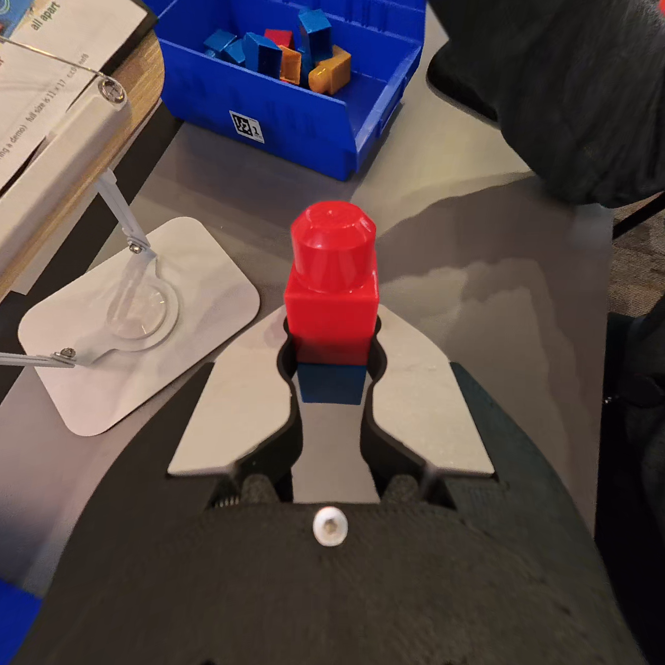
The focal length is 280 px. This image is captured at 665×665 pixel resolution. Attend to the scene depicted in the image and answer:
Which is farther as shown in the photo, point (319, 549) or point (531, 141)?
point (531, 141)

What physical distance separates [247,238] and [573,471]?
1.359 ft

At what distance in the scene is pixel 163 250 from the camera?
0.326 m

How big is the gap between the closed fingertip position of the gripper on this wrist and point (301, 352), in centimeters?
4.0

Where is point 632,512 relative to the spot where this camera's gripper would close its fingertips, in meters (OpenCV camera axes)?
(0.287, 0.182, 0.124)

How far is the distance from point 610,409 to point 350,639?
39.2 cm

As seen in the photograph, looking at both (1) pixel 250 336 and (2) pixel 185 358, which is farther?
(2) pixel 185 358

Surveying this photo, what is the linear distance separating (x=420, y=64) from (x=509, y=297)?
0.377m

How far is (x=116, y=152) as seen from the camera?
0.583 ft

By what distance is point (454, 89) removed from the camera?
38.5 centimetres

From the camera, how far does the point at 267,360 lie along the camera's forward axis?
0.303ft

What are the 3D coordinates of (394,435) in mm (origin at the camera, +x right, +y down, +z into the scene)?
(15, 25, 68)

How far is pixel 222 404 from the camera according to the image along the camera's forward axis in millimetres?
77

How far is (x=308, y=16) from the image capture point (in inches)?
13.52

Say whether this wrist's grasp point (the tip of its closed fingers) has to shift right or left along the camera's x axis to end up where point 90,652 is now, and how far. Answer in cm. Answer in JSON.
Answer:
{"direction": "left", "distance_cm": 3.2}

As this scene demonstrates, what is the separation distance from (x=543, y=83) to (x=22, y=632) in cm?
57.7

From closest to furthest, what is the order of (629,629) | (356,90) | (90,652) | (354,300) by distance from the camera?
(90,652)
(354,300)
(629,629)
(356,90)

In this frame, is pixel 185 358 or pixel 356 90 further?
pixel 356 90

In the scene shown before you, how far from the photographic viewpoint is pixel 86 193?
35.2cm

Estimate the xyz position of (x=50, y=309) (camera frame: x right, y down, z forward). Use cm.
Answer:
(-30.8, -2.5, 30.5)

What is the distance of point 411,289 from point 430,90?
313 mm

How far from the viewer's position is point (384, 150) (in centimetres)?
37.0

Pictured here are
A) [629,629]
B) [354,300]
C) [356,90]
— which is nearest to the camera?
[354,300]

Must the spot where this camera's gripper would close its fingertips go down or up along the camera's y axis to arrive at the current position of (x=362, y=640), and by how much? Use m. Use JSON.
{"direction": "down", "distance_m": 0.052}

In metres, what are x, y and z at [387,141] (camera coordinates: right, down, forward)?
(0.074, -0.256, 0.374)

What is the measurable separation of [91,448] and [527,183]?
0.572 meters

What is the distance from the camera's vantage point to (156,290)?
30.5 cm
